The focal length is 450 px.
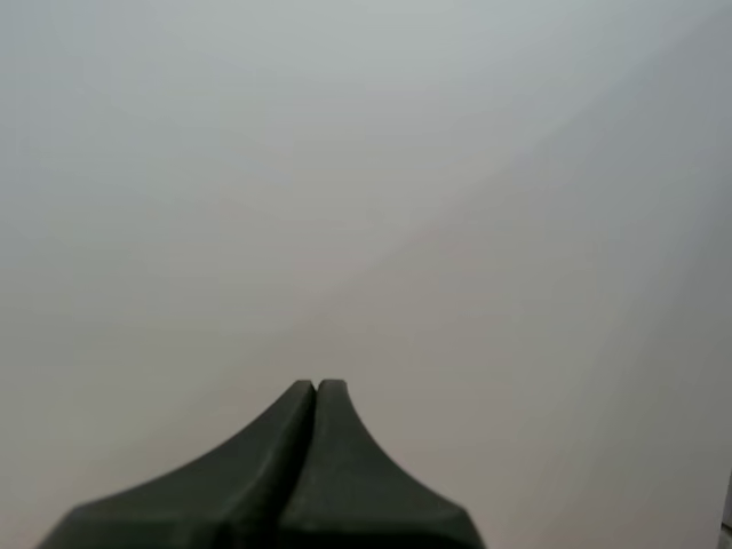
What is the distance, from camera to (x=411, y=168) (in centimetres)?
40.0

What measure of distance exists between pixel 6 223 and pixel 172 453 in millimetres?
275

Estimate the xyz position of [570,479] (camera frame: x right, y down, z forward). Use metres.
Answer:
(0.218, 0.217, 0.475)

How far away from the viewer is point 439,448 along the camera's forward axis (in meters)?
0.47

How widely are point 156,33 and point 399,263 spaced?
0.947 feet

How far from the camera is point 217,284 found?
1.392 ft

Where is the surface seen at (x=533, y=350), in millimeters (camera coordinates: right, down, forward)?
(165, 72, 442)

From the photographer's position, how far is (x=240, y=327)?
435mm

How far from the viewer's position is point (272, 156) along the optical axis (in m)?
0.40

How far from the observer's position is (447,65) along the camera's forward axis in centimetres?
38.0

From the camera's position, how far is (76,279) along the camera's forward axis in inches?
16.61

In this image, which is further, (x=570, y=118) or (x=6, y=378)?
(x=6, y=378)

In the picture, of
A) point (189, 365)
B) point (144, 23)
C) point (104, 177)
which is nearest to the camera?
point (144, 23)

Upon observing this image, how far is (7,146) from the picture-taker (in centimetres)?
39.2

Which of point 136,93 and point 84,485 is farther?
point 84,485

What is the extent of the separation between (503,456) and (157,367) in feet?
1.22

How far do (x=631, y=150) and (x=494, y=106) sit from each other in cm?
13.3

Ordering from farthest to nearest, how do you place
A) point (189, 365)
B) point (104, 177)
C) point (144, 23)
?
point (189, 365)
point (104, 177)
point (144, 23)

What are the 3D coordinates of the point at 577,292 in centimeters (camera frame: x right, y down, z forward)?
(20.2, 1.3, 42.9)

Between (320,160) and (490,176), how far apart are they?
0.15 meters

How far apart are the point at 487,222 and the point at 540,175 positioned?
0.06 meters

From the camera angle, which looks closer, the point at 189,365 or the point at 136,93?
the point at 136,93

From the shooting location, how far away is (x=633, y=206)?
0.41m
